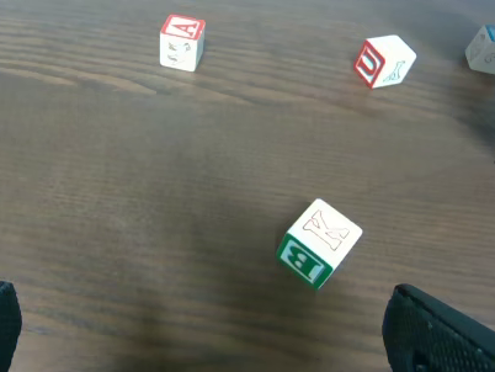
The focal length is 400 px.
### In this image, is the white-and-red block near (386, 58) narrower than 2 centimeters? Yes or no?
no

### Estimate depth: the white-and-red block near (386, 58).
It's roughly 31.0 centimeters from the lens.

